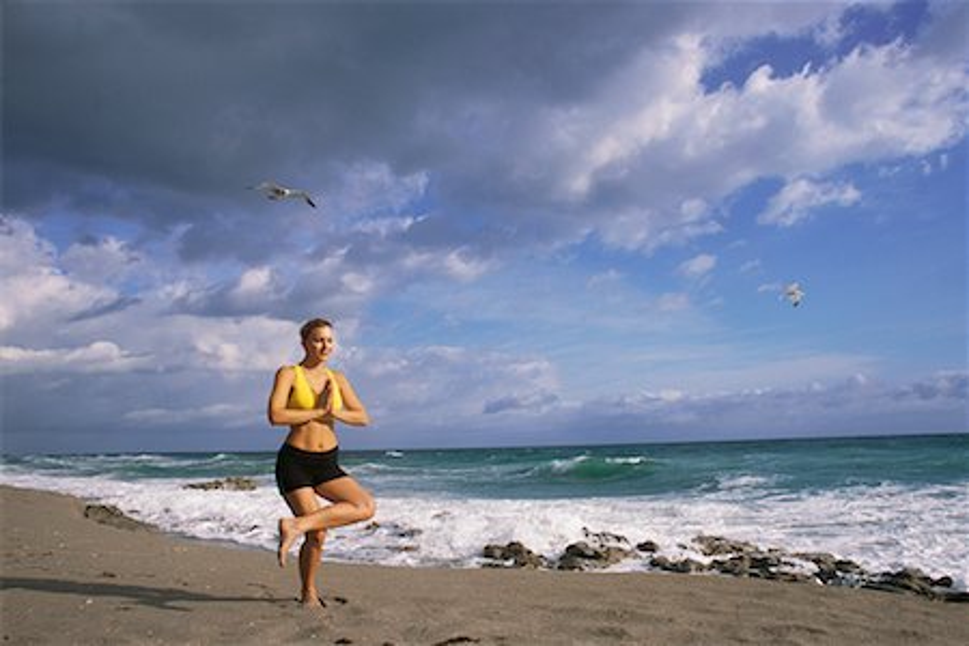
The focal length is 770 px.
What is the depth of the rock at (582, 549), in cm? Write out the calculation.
Edge pixels: (565, 548), (601, 553)
Physical size ≈ 41.8 cm
Size in pixels = sqrt((601 - 565)^2 + (553 - 548)^2) = 36 px
Depth = focal length * physical size / size in pixels = 770 * 41.8 / 36 = 894.1 cm
